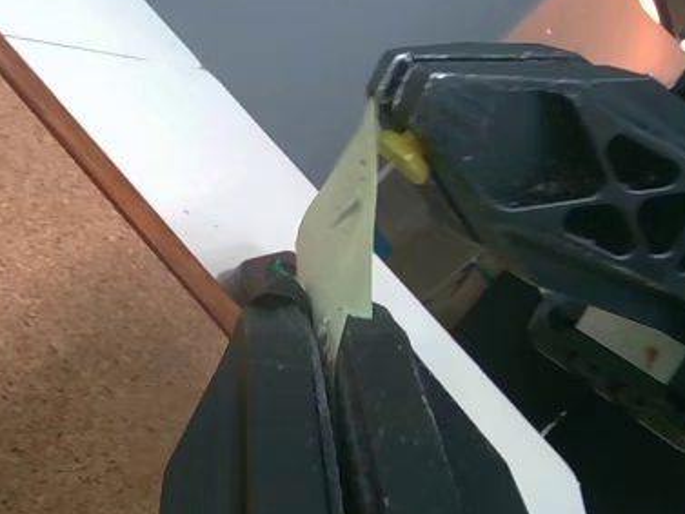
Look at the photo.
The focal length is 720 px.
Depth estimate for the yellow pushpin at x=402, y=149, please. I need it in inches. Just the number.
3.2
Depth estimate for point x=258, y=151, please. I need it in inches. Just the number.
18.2
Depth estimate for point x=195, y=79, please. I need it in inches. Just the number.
18.4
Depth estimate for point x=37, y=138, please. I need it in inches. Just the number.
8.8
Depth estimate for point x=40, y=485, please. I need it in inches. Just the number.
5.3
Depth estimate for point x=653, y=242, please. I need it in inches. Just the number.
3.8
